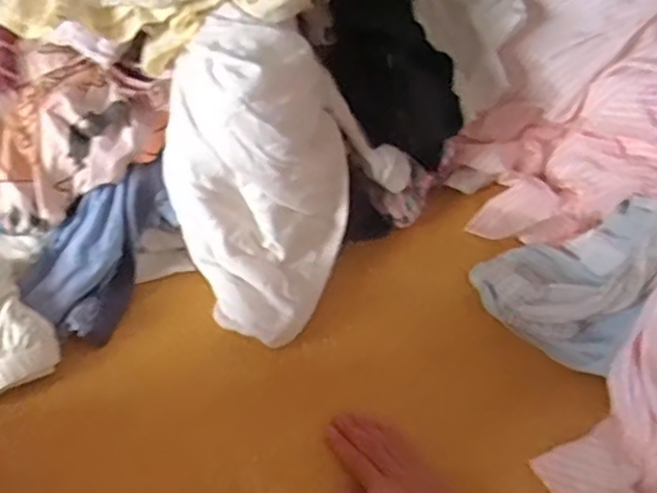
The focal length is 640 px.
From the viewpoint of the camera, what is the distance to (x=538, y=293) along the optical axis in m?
0.66

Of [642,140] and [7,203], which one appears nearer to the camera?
[7,203]

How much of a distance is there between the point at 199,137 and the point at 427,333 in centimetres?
30.5

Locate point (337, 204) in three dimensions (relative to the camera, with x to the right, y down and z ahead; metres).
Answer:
(0.007, -0.043, 0.676)

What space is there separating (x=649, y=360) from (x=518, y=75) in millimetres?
338

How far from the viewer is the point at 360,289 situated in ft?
2.27

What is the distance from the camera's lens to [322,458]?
0.58 m

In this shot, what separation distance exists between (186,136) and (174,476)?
0.31 metres

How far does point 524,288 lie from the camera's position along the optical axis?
0.66 metres

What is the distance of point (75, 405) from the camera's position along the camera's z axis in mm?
556

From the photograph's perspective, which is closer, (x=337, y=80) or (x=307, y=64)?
(x=307, y=64)

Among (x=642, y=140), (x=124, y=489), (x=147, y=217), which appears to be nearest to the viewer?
(x=124, y=489)

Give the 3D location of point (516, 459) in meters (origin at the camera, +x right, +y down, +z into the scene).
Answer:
(0.166, 0.192, 0.599)

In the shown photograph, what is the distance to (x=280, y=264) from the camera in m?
0.66

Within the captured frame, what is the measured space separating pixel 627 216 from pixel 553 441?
0.23m

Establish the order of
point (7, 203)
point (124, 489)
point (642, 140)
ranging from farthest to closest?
point (642, 140) > point (7, 203) > point (124, 489)

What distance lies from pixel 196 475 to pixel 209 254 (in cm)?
21.5

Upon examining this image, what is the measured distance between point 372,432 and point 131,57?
1.392 feet

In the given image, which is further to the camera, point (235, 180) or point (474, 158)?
point (474, 158)

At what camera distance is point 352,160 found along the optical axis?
0.71m

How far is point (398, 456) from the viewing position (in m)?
0.57

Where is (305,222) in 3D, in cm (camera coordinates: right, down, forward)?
(-2.5, -2.4, 64.6)

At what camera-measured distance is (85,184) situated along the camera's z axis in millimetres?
609
